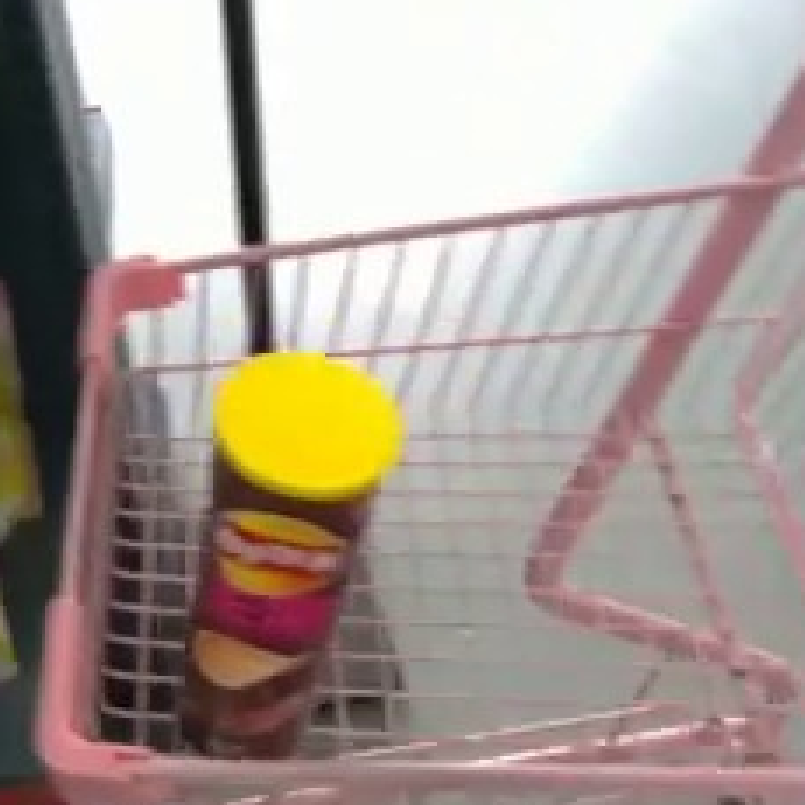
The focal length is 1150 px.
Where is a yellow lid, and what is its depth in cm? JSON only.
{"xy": [309, 435], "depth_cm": 40.8}
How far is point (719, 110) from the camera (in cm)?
216.2
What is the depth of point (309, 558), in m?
0.429
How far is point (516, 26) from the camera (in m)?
2.318
